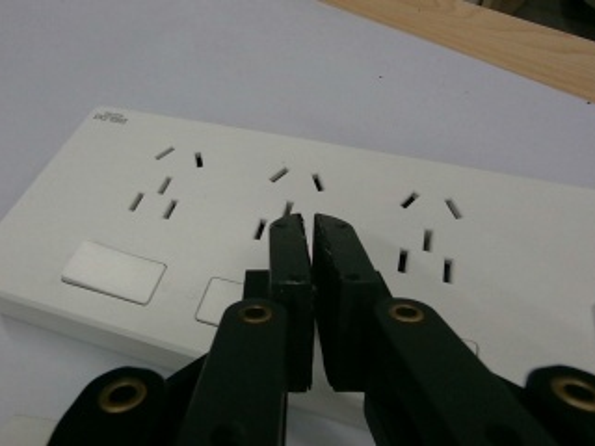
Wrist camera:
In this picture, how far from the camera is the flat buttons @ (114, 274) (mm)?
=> 117 millimetres
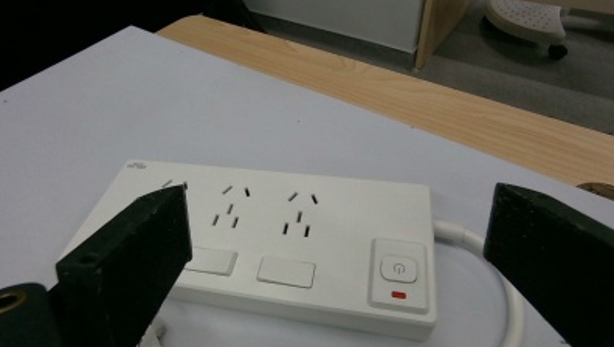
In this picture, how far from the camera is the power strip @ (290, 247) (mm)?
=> 188 millimetres
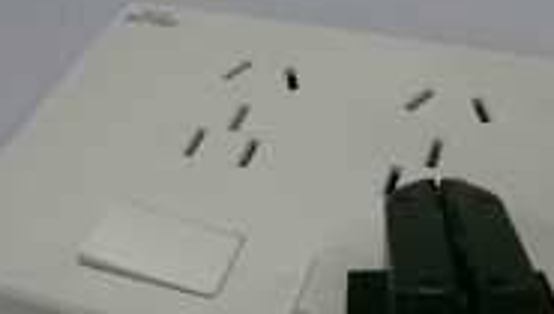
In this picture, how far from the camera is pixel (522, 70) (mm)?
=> 141 millimetres
